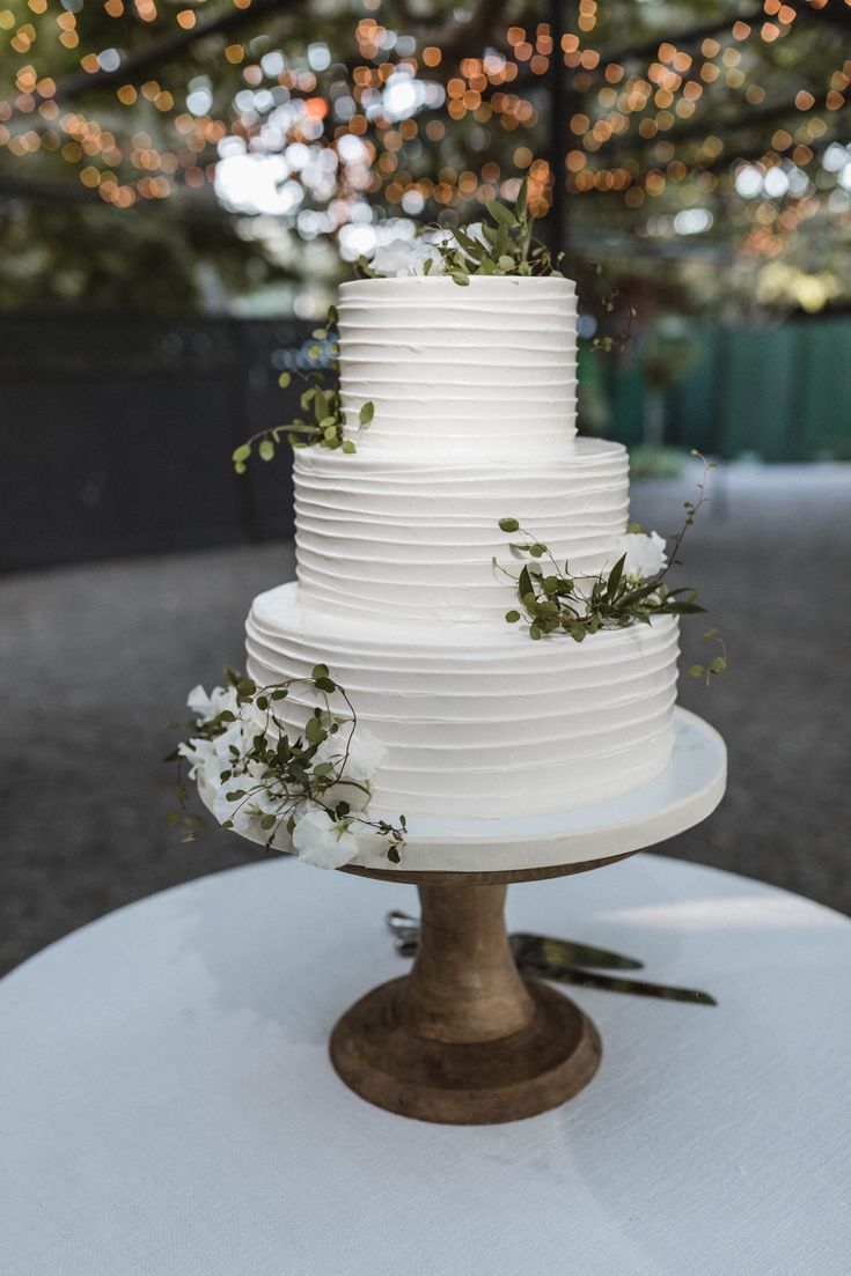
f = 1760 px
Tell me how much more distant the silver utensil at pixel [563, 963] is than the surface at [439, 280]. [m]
0.167 m
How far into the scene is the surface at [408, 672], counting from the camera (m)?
0.970 m
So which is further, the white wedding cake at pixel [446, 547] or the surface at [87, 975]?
the surface at [87, 975]
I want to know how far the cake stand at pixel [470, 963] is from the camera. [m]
1.093 m
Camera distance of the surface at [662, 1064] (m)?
1.071 m
